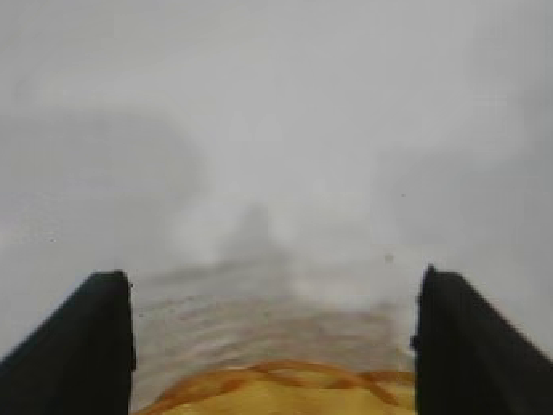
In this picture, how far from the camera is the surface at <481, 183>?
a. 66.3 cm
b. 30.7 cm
b
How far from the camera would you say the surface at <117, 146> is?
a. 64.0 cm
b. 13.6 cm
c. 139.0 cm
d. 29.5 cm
d
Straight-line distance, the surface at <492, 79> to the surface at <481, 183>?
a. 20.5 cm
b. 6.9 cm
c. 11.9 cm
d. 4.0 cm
d
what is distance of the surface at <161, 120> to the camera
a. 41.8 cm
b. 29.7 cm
b
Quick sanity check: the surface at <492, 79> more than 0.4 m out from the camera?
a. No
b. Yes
a
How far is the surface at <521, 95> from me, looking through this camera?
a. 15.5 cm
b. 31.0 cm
b
